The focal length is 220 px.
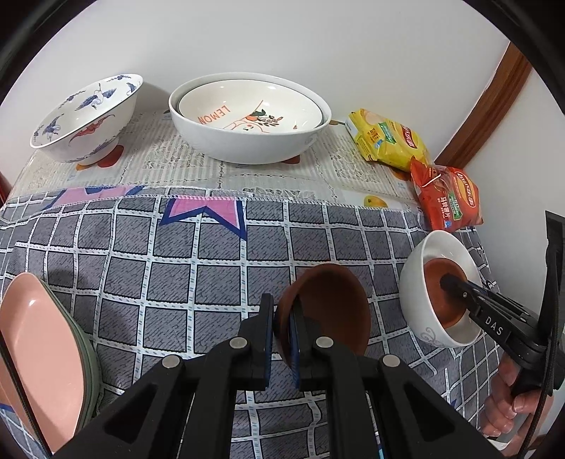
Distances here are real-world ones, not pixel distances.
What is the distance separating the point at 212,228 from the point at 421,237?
0.255 metres

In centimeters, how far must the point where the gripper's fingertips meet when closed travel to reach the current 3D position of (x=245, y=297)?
4.9

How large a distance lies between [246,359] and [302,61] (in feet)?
1.259

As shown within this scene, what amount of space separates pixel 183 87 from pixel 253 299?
0.887 ft

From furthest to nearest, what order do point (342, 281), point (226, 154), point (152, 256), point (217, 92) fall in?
point (217, 92) → point (226, 154) → point (152, 256) → point (342, 281)

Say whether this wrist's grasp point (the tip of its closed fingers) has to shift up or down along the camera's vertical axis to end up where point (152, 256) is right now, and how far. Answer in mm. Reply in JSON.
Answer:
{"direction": "up", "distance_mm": 25}

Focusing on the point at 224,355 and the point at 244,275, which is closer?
the point at 224,355

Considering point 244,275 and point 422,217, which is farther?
point 422,217

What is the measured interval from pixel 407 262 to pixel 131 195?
274 millimetres

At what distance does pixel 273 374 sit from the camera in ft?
0.471

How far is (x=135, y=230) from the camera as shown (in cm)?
16.3

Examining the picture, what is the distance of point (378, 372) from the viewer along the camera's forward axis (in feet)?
0.208

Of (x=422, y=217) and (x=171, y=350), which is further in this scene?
(x=422, y=217)

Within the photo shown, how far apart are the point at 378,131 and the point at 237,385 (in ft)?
1.128

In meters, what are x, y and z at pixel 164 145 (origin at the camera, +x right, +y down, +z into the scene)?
(-0.150, -0.130, 0.233)

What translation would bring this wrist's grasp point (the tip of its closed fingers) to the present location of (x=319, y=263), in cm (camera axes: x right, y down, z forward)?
(3.7, -1.8, 6.8)

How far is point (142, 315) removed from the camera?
142 mm

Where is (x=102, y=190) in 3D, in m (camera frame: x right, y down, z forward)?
(-0.191, -0.060, 0.172)

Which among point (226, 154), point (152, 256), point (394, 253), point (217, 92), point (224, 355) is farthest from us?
point (217, 92)

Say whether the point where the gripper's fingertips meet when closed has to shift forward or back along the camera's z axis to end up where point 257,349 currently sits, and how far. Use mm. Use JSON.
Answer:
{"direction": "back", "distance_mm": 56}

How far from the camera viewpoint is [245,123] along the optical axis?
0.867 feet

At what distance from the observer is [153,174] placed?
208 mm

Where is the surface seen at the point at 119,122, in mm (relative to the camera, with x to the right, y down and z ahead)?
(-190, -147, 176)

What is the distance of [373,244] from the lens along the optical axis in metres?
0.220

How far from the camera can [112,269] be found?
0.485 feet

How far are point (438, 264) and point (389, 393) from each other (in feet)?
0.595

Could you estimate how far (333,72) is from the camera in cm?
27.2
